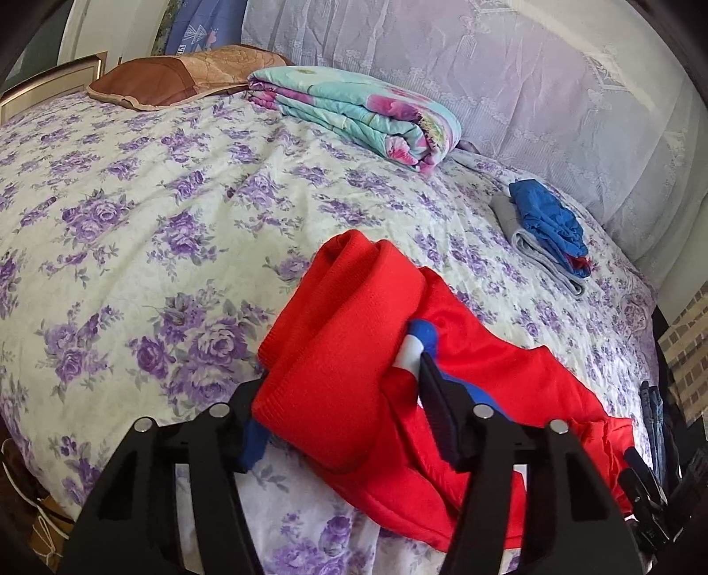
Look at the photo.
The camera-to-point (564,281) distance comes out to 427 mm.
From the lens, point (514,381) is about 185 mm away.
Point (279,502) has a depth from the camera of 82 mm.
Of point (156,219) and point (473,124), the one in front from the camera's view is point (156,219).
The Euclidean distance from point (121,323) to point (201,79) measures 547 mm.
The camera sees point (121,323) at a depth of 99 mm.
